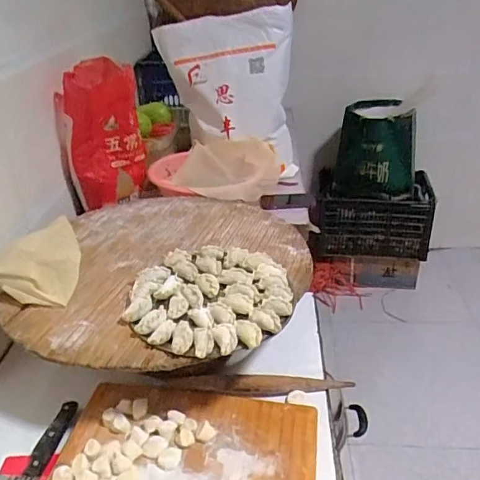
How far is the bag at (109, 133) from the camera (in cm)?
123.1
